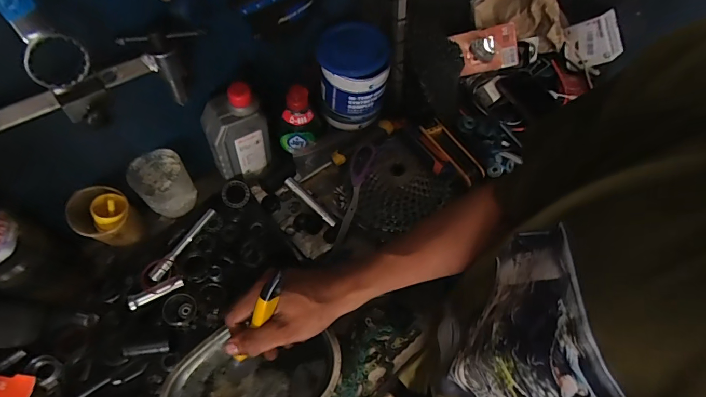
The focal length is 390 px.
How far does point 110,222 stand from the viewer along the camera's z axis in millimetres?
494

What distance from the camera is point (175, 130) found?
54.0 cm

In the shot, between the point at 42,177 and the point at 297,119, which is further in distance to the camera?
the point at 297,119

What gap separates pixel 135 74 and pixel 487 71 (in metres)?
0.577

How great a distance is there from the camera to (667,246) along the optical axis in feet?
0.613

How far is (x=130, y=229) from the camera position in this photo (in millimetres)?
534

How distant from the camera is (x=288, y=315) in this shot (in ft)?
1.260

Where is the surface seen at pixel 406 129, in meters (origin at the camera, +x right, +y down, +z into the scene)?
(0.087, -0.112, 0.632)

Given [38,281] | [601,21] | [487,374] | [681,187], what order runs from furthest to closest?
1. [601,21]
2. [38,281]
3. [487,374]
4. [681,187]

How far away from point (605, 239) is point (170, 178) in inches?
22.21

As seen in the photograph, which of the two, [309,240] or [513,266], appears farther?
[309,240]

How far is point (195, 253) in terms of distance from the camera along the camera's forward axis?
1.825ft

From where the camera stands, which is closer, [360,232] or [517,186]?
[517,186]

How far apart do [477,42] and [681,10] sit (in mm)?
348

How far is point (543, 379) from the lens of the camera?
0.255m

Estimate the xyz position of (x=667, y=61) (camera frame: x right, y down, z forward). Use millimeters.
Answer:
(178, -77, 218)

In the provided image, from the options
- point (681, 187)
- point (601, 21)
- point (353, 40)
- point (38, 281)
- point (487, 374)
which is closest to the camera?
point (681, 187)

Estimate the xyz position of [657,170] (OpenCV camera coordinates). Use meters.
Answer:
(0.160, -0.015, 0.202)

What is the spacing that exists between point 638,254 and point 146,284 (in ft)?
1.777

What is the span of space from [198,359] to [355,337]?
20.3cm

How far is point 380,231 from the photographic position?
1.939ft

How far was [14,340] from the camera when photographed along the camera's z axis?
1.501 feet

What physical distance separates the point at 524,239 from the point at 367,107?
0.345m
